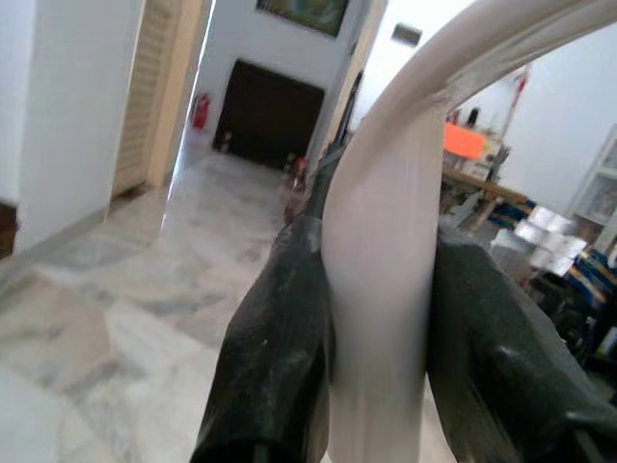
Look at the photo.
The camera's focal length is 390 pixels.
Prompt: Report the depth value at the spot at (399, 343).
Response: about 7.3 cm

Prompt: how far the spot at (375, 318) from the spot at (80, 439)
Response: about 100.4 cm

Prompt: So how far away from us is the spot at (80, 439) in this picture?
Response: about 82.1 cm

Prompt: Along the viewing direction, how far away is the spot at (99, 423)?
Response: about 85.8 cm

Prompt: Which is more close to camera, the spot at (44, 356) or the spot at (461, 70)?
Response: the spot at (461, 70)

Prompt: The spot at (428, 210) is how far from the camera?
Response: about 6.7 cm

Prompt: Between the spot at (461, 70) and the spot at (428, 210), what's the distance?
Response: about 2.3 cm

